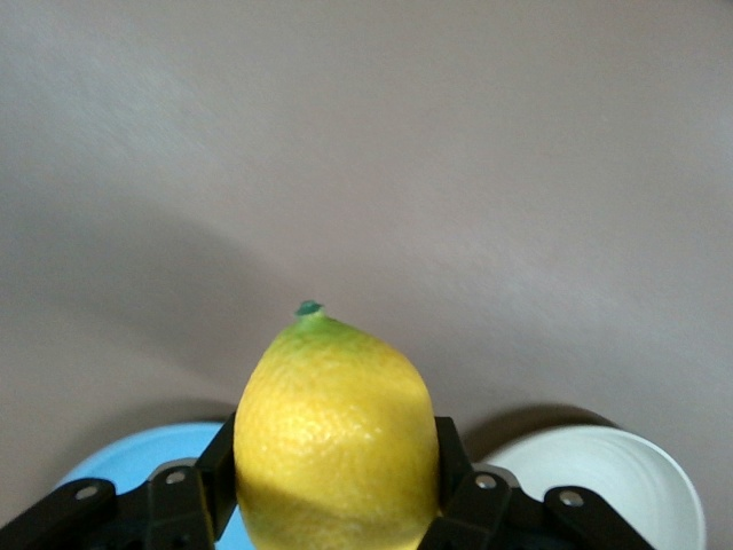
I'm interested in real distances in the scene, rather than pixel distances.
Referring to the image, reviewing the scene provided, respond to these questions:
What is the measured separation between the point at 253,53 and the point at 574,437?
30.2 cm

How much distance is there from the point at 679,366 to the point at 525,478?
5.34 inches

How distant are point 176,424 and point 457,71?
0.864ft

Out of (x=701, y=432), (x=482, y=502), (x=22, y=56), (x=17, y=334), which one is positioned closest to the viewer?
(x=482, y=502)

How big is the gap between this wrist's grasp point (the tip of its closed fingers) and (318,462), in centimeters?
5.8

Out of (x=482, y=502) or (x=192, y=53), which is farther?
(x=192, y=53)

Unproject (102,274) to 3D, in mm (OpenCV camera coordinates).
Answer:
(-152, -3, 251)

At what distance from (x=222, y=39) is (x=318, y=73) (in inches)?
2.14

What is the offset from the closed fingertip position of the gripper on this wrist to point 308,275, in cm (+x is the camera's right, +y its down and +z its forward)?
(-2.6, -6.5, 10.2)

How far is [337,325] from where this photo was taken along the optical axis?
13.6 centimetres

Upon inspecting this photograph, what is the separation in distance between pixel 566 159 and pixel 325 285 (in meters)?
0.169

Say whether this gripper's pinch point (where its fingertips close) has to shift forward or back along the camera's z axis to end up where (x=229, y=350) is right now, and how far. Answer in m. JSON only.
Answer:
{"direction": "forward", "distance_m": 0.103}

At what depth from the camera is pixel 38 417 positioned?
0.259m

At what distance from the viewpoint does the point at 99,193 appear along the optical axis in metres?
0.244

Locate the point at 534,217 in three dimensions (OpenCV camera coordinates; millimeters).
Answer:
(103, -40, 279)

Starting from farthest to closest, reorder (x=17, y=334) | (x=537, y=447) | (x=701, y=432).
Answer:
(x=701, y=432) > (x=537, y=447) > (x=17, y=334)

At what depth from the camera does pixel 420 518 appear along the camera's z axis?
0.392ft

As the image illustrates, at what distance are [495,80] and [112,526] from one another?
0.897 ft

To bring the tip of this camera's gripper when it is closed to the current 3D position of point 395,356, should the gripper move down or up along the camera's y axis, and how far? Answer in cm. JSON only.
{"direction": "up", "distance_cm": 3.9}

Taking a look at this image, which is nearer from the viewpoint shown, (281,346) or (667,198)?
(281,346)

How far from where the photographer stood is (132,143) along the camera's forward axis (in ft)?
0.795

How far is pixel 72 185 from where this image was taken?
0.793ft

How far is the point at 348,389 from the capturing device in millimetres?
116

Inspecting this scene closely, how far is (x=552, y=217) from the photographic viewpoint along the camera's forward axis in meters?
0.280

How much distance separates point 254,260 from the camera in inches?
10.27

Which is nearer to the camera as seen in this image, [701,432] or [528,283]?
[528,283]

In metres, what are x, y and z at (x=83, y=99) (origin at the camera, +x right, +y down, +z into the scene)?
(-0.154, -0.097, 0.236)
